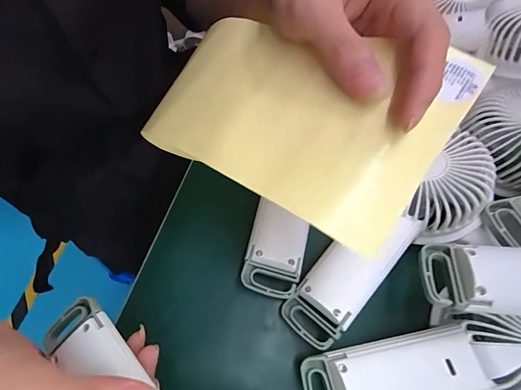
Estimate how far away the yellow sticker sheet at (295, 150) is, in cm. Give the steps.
Opposite edges: (206, 31), (439, 155)
True span ≈ 15.6 cm
Span in the image = sqrt((439 - 206)^2 + (155 - 31)^2) = 264 px
Focal length ≈ 320 px
Depth = focal length * true span / span in the image = 320 * 15.6 / 264 = 18.9 cm
